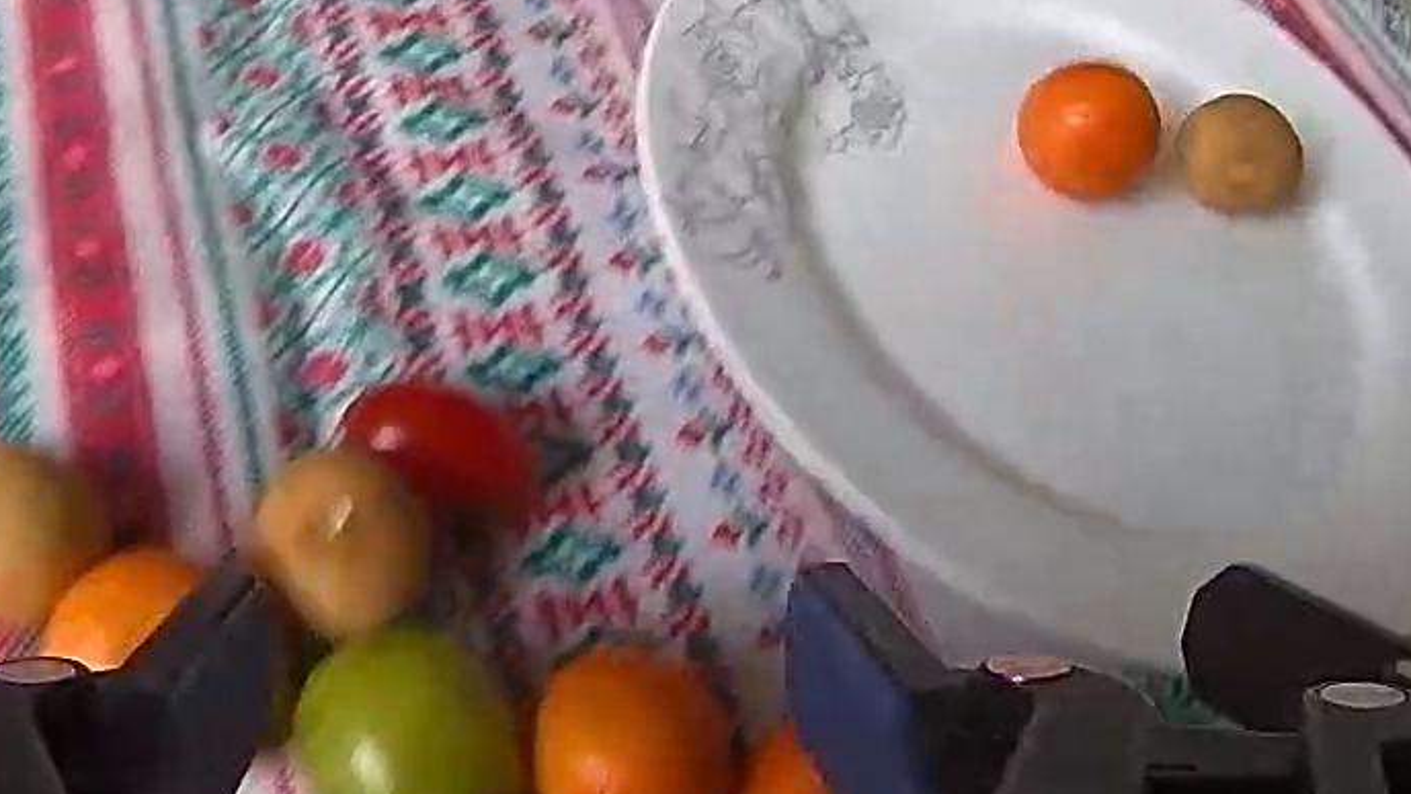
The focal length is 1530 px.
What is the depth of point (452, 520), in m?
0.24
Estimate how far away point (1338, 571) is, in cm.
25.3
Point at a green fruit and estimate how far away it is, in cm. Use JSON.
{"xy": [400, 721], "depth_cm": 19.0}
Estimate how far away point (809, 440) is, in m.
0.24
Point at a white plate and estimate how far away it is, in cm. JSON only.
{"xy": [1071, 407], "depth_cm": 27.4}
